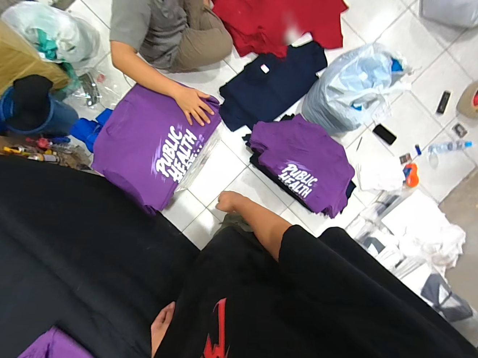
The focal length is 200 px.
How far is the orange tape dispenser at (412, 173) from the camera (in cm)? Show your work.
Edge pixels: (409, 163), (412, 188)
True span ≈ 16.8 cm
Apparent span = √((412 - 409)² + (188 - 163)²) = 25 px
Distance = focal length × true span / apparent span = 200 × 16.8 / 25 = 134.4 cm
